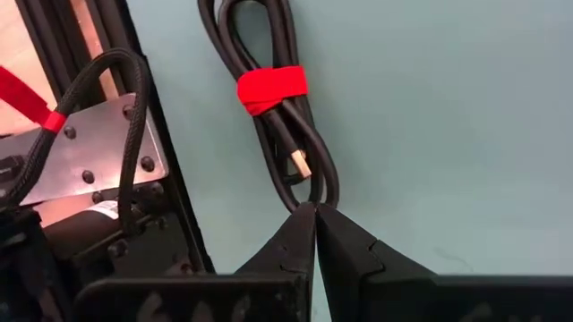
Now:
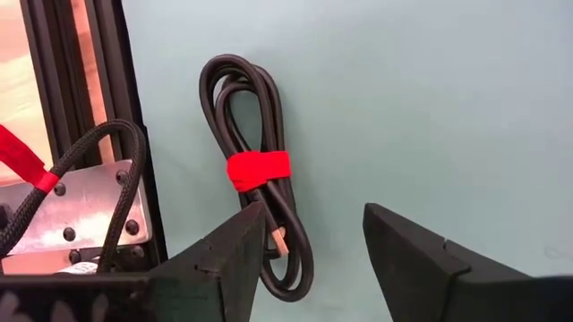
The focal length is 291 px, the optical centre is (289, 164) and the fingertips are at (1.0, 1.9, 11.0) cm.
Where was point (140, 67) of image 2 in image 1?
out of view
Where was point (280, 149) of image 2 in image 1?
[294, 63]
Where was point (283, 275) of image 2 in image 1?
[306, 200]
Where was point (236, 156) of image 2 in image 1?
[246, 75]
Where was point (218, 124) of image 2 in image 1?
[222, 41]
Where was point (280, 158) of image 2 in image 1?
[295, 74]
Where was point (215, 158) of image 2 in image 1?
[223, 84]
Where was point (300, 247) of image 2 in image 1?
[323, 168]
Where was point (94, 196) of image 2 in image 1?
[104, 135]
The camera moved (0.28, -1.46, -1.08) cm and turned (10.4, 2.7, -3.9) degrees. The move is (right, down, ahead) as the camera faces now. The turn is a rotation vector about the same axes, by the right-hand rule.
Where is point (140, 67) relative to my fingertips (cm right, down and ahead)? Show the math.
In image 1: out of view, so can't triangulate
Estimated depth ~ 18.4 cm
Right of the camera = (x - centre x) * depth / focal length = (140 - 289) * 18.4 / 291 = -9.4 cm
Down from the camera = (y - centre y) * depth / focal length = (67 - 164) * 18.4 / 291 = -6.1 cm
Offset = (right, down, depth) - fingertips = (-9.4, -6.1, 18.4) - (1.0, 1.9, 11.0) = (-10.4, -8.0, 7.4) cm
Between the fingers? no
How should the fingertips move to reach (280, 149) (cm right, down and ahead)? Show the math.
In image 1: (294, 63)
Lens distortion: small
With the camera's turn undone = (294, 63) rotated by (-10.4, -2.7, 3.9) degrees = (285, 119)
Shift in y = 119 - 149 = -30 px
Pixels from centre = 119 - 164 = -45 px
Depth = (focal length * move down - pixels from centre * move ahead) / shift = (291 * (-1.46) - (-45) * (-1.08)) / (-30) = (-424.86 - 48.6) / (-30) = -473.46 / (-30) = 15.8 cm
Right of the camera = (x - centre x) * depth / focal length = (280 - 289) * 15.8 / 291 = -0.5 cm
Down from the camera = (y - centre y) * depth / focal length = (149 - 164) * 15.8 / 291 = -0.8 cm
Offset = (right, down, depth) - fingertips = (-0.5, -0.8, 15.8) - (1.0, 1.9, 11.0) = (-1.5, -2.7, 4.8) cm
Between the fingers? no
